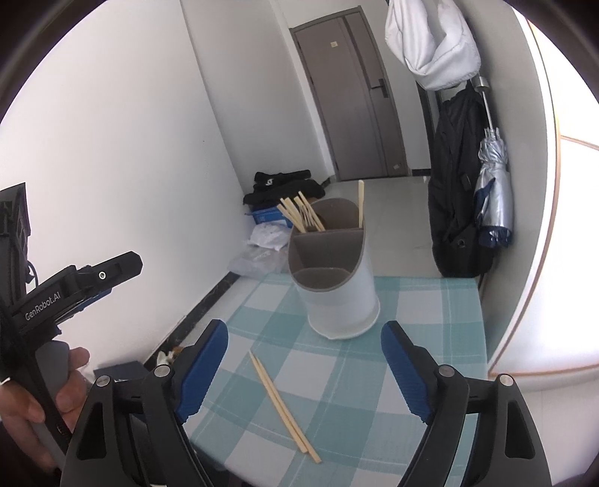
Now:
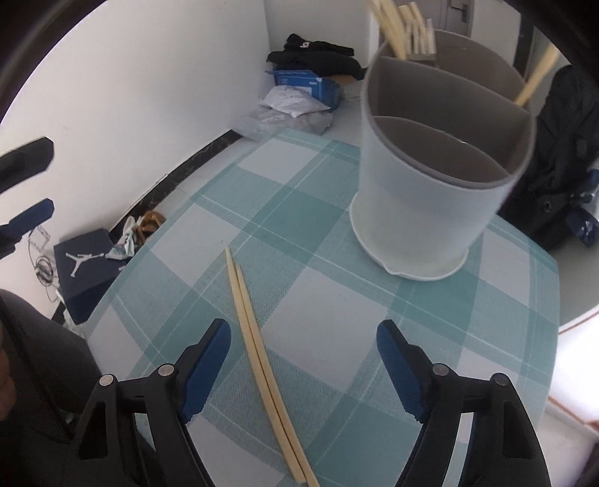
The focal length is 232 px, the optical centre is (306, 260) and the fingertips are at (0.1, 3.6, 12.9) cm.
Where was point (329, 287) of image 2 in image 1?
[304, 355]
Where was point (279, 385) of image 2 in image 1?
[285, 404]
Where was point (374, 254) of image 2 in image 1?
[322, 332]
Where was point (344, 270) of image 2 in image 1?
[310, 346]
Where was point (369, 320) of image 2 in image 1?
[326, 365]
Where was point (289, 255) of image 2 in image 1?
[282, 346]
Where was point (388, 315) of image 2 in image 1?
[337, 360]
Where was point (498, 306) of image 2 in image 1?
[413, 333]
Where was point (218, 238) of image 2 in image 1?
[243, 346]
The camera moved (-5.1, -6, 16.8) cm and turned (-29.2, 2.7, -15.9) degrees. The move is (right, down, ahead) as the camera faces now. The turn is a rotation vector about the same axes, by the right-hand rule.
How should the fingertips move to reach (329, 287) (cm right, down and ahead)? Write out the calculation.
Same point in image 1: (304, 355)
Lens distortion: too large to triangulate
Depth by eye ≈ 17.6 cm
Right of the camera = (x − centre x) × depth ÷ focal length = (329 − 306) × 17.6 ÷ 232 = 1.7 cm
Down from the camera = (y − centre y) × depth ÷ focal length = (287 − 260) × 17.6 ÷ 232 = 2.0 cm
Offset = (right, down, depth) − fingertips = (1.7, 2.0, 17.6) − (0.1, 3.6, 12.9) = (1.6, -1.6, 4.7) cm
Between the fingers? no
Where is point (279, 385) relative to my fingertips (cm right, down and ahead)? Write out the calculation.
Same point in image 1: (285, 404)
Lens distortion: too large to triangulate
Depth by eye ≈ 13.9 cm
Right of the camera ≈ -1.8 cm
Down from the camera ≈ 8.4 cm
Offset = (right, down, depth) − fingertips = (-1.8, 8.4, 13.9) − (0.1, 3.6, 12.9) = (-1.9, 4.8, 1.0) cm
Between the fingers? no
